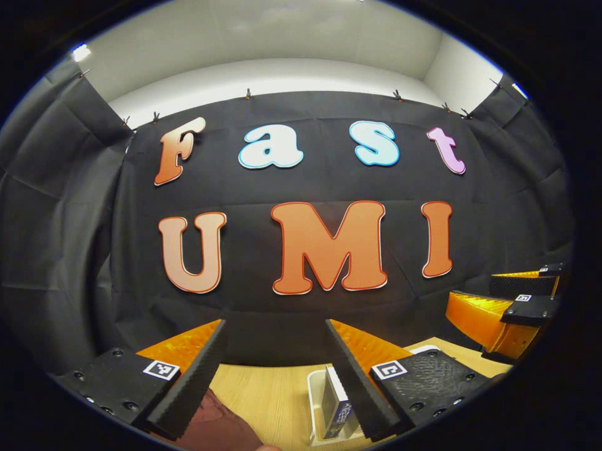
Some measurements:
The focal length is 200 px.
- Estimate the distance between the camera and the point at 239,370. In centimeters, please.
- 56.3 cm.
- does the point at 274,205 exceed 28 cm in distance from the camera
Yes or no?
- Yes.
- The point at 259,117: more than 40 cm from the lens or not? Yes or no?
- Yes.
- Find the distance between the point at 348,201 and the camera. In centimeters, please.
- 65.0 cm.
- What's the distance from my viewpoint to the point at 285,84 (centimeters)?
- 80.1 cm.
